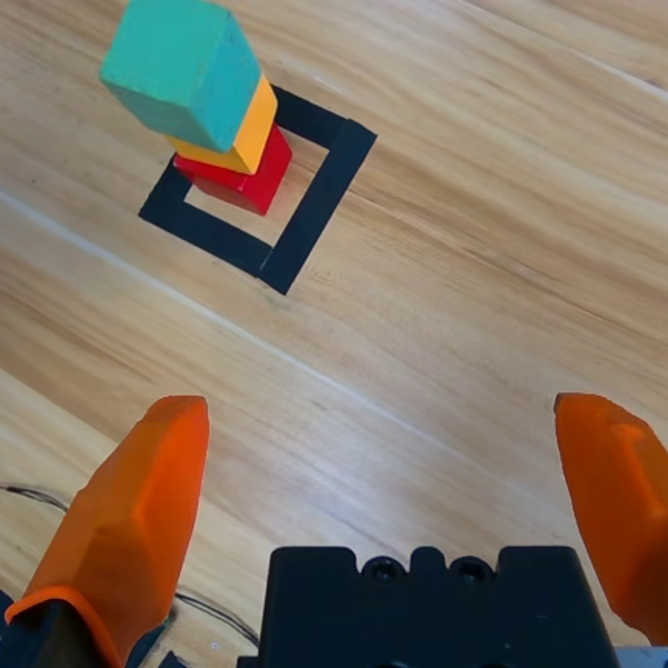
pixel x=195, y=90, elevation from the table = 11.9 cm
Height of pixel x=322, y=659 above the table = 25.0 cm
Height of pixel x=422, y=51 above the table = 0.0 cm
